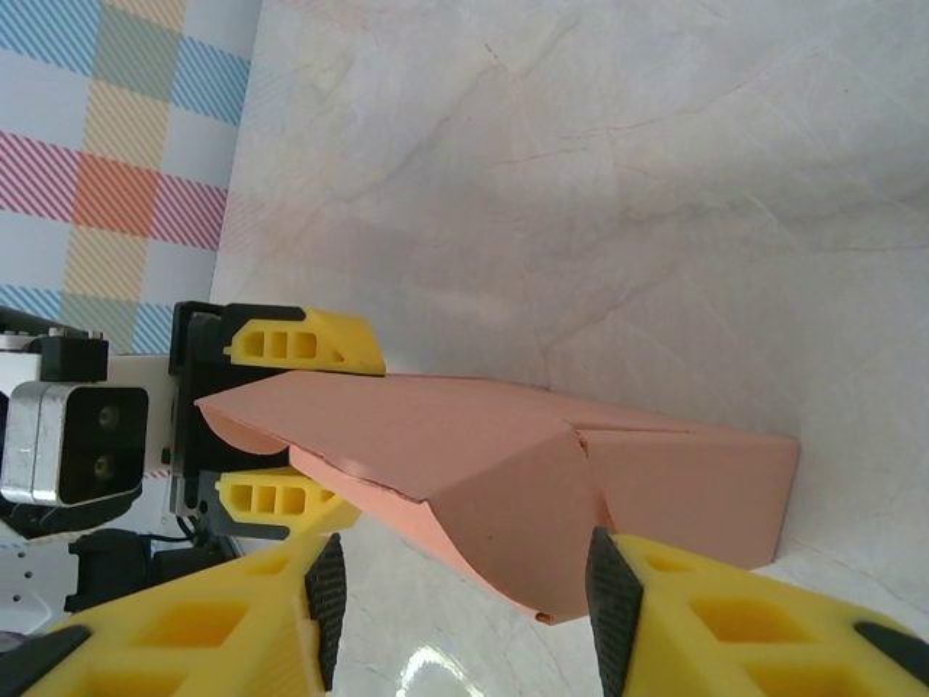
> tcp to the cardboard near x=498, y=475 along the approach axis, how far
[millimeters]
22
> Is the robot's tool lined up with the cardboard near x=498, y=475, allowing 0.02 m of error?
Yep
